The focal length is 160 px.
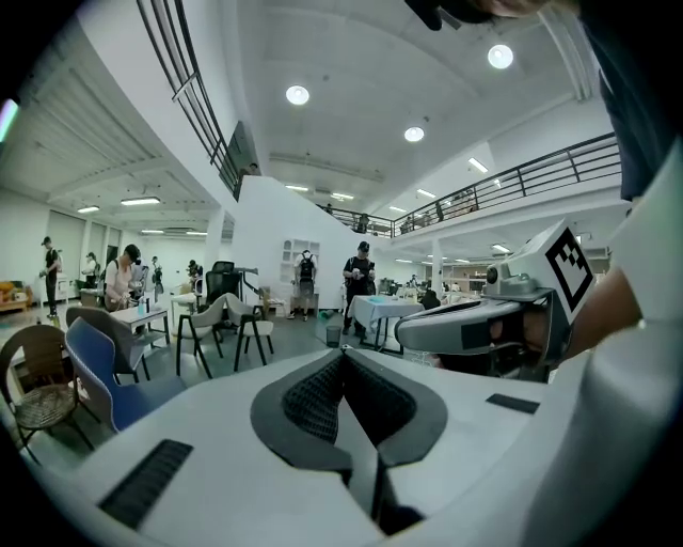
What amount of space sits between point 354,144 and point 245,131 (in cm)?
401.3

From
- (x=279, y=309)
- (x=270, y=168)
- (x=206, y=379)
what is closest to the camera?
(x=206, y=379)

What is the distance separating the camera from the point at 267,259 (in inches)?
160.71

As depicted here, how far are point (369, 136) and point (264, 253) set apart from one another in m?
5.61

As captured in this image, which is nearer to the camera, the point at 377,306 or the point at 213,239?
the point at 377,306

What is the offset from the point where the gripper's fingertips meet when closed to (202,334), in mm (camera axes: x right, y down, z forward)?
(-1366, 573, 1123)

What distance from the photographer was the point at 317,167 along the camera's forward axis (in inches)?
275.55

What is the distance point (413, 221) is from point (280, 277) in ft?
17.77

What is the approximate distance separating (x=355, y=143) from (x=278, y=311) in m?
6.63

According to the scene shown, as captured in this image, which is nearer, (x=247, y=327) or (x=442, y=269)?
(x=247, y=327)

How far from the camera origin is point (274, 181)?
167.06 inches

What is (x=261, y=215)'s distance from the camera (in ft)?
13.49

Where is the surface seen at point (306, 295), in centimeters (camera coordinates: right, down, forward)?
(-81.8, 58.1, 375.9)

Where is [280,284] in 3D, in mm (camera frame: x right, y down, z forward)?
(-1627, 369, 4142)

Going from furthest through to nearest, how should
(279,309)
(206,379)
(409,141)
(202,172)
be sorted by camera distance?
1. (409,141)
2. (279,309)
3. (202,172)
4. (206,379)

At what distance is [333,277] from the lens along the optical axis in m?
4.73

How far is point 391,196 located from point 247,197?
23.453ft

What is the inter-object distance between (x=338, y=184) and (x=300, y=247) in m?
5.80

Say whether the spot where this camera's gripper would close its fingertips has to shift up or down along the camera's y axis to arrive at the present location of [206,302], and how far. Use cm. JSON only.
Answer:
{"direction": "down", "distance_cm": 40.2}

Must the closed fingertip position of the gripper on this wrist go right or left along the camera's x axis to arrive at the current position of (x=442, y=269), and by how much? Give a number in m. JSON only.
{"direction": "right", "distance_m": 3.321}

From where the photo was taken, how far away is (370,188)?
8328 mm

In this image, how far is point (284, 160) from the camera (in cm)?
659.0

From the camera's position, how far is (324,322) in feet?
12.24

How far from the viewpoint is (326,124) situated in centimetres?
461.5

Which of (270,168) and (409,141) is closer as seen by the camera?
(409,141)

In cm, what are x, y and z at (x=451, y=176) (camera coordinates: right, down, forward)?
(502.7, -428.4, 591.8)

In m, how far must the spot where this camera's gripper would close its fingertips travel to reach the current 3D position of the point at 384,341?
2.80
